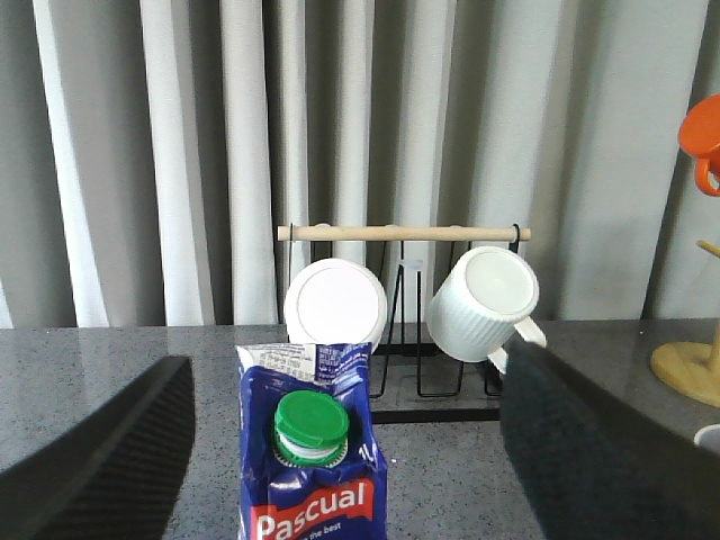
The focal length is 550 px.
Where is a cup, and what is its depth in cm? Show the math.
Location: (486, 300)
Edge pixels: (446, 280), (544, 346)
Size in the image = sqrt((544 - 446)^2 + (346 - 280)^2) = 118 px
True size: about 10.0 cm
Distance from the camera = focal length * true size / size in the image = 550 * 10.0 / 118 = 46.6 cm
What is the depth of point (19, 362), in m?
0.614
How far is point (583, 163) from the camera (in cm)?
69.0
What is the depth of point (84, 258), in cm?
65.0
